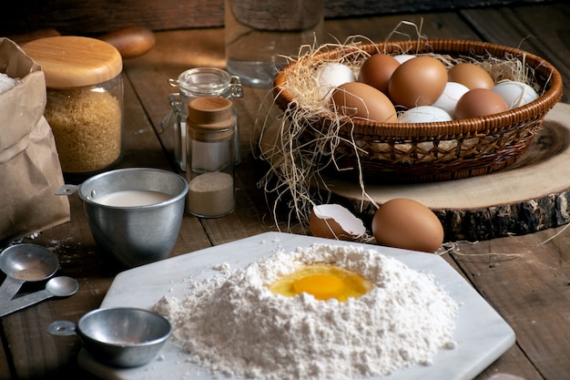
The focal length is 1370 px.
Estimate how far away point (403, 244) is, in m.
1.164
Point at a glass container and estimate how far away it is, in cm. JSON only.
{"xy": [83, 101], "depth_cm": 127.1}
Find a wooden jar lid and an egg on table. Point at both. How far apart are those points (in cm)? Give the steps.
Wooden jar lid: at (75, 60), depth ~ 127.7 cm
Egg on table: at (322, 282), depth ~ 107.6 cm
Offset in the image plane ~ 29.8 cm
Depth offset = 127.7 - 107.6 = 20.1 cm
Straight-line distance = sqrt(offset in the image plane**2 + depth offset**2) = sqrt(29.8**2 + 20.1**2) = 35.9 cm
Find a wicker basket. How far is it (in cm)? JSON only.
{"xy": [435, 138], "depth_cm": 119.4}
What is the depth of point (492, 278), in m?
1.169
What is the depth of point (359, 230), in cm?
119.4
